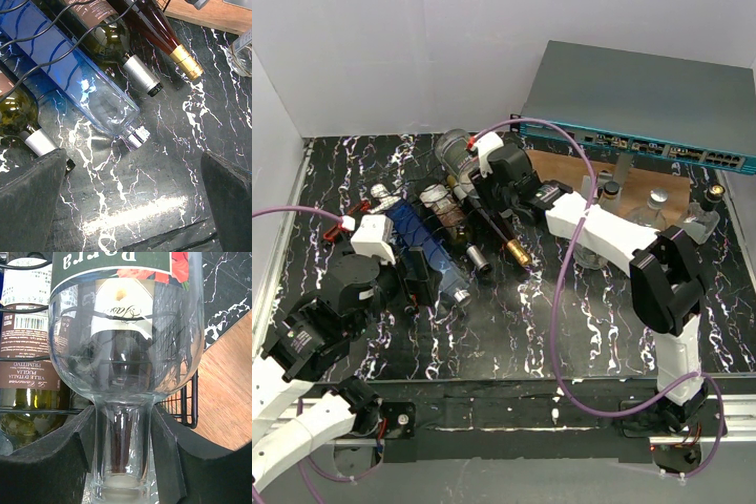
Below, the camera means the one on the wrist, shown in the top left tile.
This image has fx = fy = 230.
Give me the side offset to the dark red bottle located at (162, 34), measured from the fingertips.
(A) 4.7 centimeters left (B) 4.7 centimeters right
B
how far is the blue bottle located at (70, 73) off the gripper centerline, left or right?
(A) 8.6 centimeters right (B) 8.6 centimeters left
B
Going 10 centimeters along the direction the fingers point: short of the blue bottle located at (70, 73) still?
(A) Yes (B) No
A
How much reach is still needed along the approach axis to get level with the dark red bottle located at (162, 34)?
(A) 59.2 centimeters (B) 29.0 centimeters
B
